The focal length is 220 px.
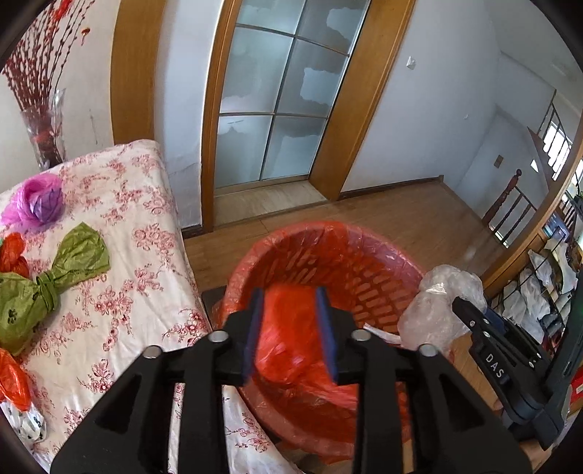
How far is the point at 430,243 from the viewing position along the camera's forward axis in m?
1.707

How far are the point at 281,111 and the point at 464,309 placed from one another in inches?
54.36

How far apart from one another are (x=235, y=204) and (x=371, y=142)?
1051 millimetres

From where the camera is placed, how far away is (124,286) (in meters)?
0.159

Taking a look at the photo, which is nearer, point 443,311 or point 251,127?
point 443,311

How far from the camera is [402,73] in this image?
105.8 cm

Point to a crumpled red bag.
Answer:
[288,328]

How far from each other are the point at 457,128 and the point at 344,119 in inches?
81.92

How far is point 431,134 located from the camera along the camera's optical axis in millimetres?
1864

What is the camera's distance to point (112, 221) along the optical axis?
20.1cm

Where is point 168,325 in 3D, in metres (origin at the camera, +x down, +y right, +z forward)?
(0.071, -0.098, 0.152)

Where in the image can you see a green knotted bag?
[47, 284]

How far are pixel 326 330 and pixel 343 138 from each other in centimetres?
154.2

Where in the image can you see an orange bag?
(13, 255)

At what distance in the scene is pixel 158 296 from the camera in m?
0.166

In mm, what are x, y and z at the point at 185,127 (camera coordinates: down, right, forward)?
(-423, -407, 726)

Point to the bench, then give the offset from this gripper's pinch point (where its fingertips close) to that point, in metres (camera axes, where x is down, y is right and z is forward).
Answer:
[146,255], offset (-0.016, -0.143, 0.058)

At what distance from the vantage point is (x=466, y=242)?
6.522 feet

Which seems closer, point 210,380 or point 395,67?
point 210,380

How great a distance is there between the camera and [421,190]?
2492 millimetres

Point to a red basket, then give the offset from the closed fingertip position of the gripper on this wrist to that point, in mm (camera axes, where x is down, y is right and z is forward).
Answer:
(364, 248), offset (-18, 107, 182)

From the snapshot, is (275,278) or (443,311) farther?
(275,278)

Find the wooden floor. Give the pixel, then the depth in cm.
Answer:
[419,215], 200.0 cm
